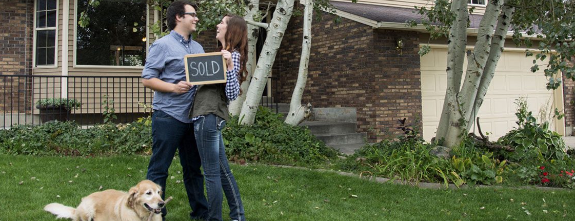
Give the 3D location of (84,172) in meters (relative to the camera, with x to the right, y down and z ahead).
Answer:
(-2.41, 0.73, 5.66)

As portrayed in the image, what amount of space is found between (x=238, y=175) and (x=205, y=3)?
2900mm

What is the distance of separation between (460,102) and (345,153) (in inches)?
89.4

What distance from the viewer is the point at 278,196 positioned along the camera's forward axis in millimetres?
4772

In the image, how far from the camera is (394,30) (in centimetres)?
957

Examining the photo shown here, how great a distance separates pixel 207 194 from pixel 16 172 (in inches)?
136

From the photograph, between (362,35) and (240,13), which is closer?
(240,13)

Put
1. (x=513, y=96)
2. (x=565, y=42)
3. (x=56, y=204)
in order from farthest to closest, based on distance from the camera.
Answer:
(x=513, y=96), (x=565, y=42), (x=56, y=204)

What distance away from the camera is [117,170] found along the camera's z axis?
5731 mm

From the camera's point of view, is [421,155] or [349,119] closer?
[421,155]

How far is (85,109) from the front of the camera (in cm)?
999

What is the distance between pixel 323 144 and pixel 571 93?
8383 millimetres

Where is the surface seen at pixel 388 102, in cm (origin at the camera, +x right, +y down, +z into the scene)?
(202, -15, 955)

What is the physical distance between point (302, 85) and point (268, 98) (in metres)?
3.85

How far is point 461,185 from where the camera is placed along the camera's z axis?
5.40 metres

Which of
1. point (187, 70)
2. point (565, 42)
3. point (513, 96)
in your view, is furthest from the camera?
point (513, 96)

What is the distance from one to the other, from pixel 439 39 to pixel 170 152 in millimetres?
8273

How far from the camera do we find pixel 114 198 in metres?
3.42

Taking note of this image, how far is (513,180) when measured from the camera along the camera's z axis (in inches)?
220

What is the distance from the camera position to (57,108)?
944cm

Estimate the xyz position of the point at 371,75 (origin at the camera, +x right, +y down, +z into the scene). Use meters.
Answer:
(1.65, -0.69, 9.46)

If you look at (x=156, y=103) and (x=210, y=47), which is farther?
(x=210, y=47)

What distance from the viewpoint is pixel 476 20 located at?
12.3m
